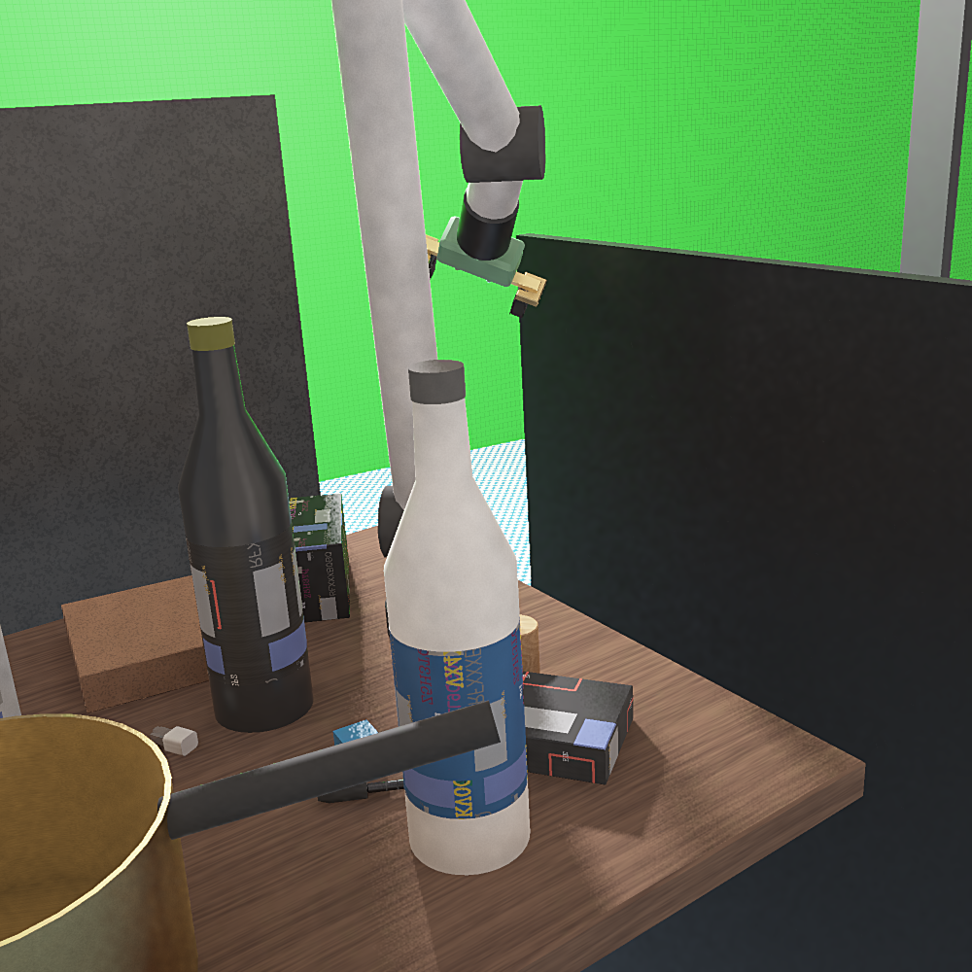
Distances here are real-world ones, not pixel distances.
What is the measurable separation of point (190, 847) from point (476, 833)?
189mm

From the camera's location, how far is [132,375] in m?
1.208

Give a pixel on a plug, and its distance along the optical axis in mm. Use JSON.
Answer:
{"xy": [175, 739], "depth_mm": 770}

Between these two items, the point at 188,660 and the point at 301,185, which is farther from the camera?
the point at 301,185

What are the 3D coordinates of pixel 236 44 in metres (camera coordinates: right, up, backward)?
(-0.776, 1.375, -3.336)

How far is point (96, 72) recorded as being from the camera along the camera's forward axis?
3180mm

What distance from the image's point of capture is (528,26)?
12.336 ft

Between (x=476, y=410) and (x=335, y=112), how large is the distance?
1192 mm

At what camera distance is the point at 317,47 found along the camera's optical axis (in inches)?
135.84

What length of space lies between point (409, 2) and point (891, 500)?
535 millimetres

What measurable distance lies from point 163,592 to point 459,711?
0.500 m

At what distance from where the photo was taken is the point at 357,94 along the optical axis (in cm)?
72.4

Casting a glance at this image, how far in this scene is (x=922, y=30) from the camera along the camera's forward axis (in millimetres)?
2742

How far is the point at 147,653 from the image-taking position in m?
0.853

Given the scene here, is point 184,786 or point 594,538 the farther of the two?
point 594,538

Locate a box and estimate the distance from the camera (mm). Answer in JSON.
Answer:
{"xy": [136, 642], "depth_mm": 871}

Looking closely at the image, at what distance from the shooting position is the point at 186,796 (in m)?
0.532

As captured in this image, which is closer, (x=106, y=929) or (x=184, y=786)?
(x=106, y=929)

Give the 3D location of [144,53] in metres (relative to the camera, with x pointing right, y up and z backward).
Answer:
(-1.028, 1.300, -3.225)
